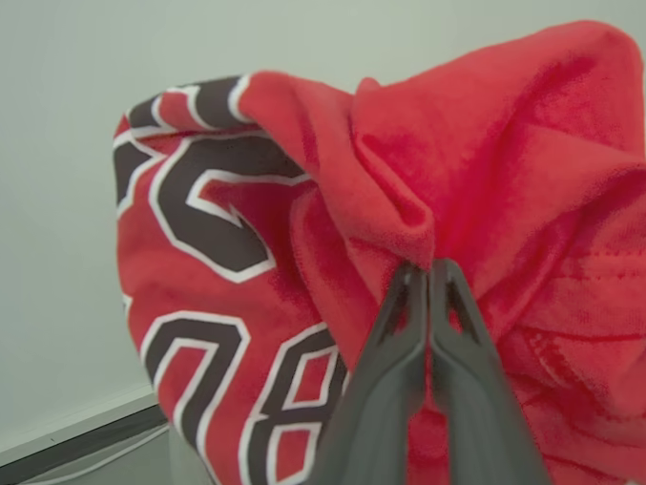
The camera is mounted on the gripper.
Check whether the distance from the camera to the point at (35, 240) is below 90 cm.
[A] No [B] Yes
[B] Yes
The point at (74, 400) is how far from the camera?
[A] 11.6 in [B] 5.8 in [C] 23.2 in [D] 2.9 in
[C] 23.2 in
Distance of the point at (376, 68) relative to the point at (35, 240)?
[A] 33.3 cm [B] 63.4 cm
[A] 33.3 cm
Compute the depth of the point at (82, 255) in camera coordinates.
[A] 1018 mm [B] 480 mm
[B] 480 mm
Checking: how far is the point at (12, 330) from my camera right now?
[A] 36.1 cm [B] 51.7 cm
[B] 51.7 cm
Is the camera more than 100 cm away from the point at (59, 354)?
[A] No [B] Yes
[A] No
